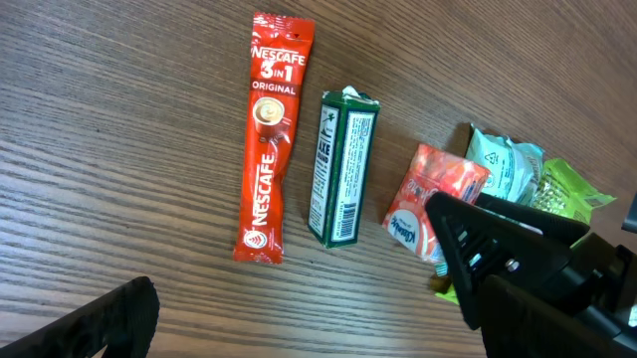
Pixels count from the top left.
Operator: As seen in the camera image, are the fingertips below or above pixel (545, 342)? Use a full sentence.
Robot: In the camera image, the fingertips are above pixel (545, 342).
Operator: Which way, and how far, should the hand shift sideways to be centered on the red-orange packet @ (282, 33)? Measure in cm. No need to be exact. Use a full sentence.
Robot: Laterally, the red-orange packet @ (282, 33) lies away from the gripper tips by 2 cm left.
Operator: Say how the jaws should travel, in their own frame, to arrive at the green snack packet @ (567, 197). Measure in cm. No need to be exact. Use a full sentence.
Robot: Measured from the fingertips in the gripper's own frame, the green snack packet @ (567, 197) lies 23 cm right, 7 cm down and 19 cm forward.
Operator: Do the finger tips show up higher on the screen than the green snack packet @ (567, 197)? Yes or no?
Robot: No.
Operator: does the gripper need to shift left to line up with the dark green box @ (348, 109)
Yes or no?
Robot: no
